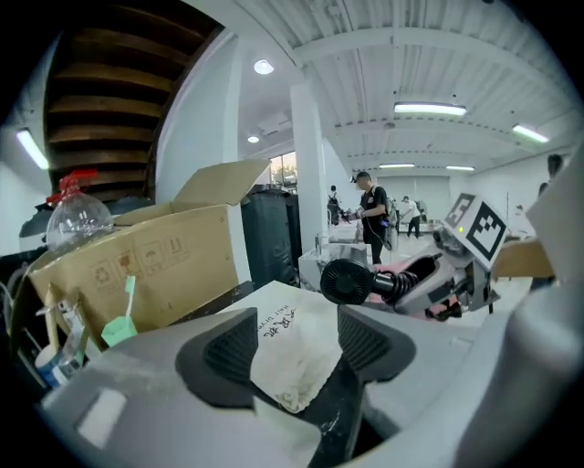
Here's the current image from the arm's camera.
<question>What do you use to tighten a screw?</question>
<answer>A screwdriver</answer>
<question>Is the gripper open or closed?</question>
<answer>The gripper is open.</answer>
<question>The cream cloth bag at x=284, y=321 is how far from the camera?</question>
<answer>0.27 m</answer>
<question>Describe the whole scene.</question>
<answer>A gripper with black fingers is over a light surface, with a cream cloth bag with dark writing between the fingers. An open cardboard box and a toothbrush in a pale green holder are on the left, and a black object with a round end and a coil is on the right. Behind them is a bright white room with people in it and wooden stairs overhead.</answer>
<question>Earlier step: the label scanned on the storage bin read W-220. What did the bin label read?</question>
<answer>W-220</answer>
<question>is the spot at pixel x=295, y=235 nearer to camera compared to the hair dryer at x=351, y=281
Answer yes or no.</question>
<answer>no</answer>
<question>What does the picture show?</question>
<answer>It shows a gripper's view of a cluttered work surface in a large white room with people in the background.</answer>
